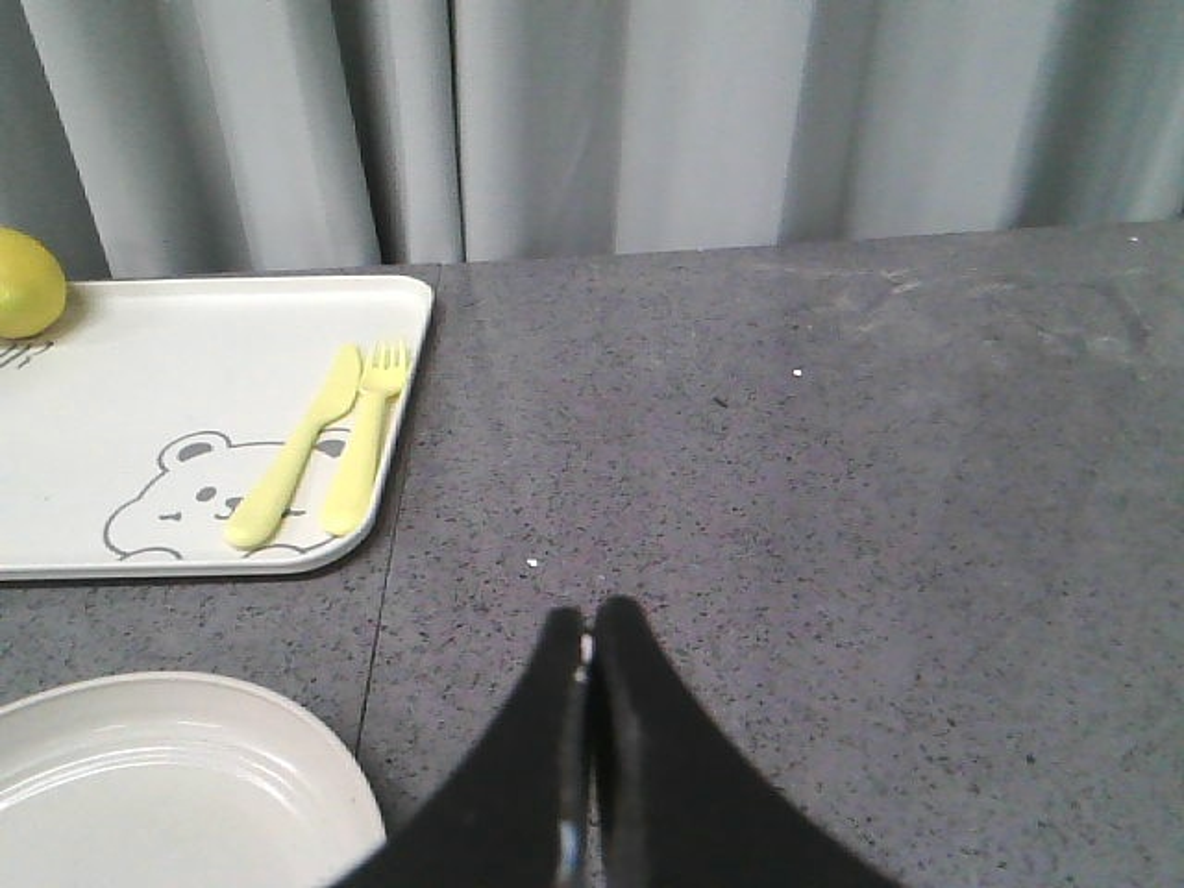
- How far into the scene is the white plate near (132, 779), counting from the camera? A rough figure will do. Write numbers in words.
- thirteen inches
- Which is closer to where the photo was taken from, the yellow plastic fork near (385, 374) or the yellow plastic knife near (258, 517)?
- the yellow plastic knife
